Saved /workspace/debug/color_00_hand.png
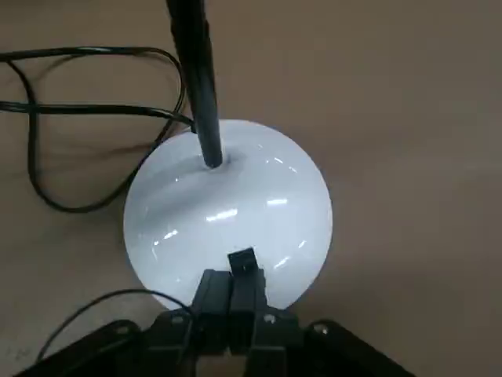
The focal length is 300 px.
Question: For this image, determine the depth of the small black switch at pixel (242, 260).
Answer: About 16.9 cm.

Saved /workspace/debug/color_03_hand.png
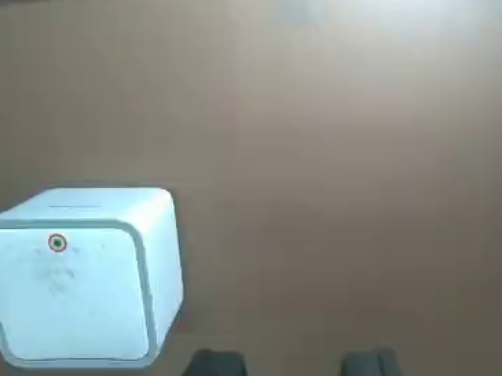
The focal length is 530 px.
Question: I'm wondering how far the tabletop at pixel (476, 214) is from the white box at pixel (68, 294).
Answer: About 40.5 cm.

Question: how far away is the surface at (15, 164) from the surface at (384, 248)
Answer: About 39.8 cm.

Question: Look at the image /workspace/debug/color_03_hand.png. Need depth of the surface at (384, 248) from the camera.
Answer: About 56.2 cm.

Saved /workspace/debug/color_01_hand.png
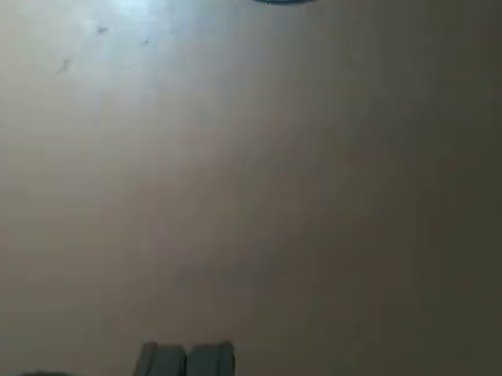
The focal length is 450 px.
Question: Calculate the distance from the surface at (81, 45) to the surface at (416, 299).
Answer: About 32.2 cm.

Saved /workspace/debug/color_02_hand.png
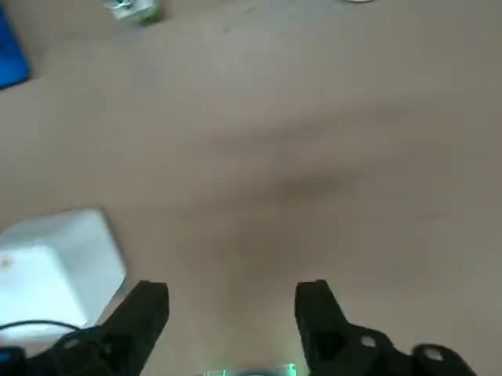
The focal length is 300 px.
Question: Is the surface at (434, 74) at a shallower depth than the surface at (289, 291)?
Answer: Yes.

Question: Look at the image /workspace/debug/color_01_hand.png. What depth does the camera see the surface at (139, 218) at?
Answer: About 34.1 cm.

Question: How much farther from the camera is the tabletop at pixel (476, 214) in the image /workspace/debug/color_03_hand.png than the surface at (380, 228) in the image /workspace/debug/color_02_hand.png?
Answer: 7.5 cm.

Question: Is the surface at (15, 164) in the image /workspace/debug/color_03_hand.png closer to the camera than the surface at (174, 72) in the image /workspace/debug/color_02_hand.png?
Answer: No.

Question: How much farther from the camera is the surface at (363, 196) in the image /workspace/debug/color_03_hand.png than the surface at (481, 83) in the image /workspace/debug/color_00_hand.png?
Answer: 30.0 cm.

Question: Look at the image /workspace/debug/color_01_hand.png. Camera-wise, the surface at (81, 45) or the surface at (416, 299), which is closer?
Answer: The surface at (81, 45).

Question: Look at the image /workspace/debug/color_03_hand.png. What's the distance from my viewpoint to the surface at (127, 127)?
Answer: About 56.5 cm.

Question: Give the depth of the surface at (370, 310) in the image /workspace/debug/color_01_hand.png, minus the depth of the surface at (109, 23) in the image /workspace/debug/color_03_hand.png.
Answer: -17.1 cm.

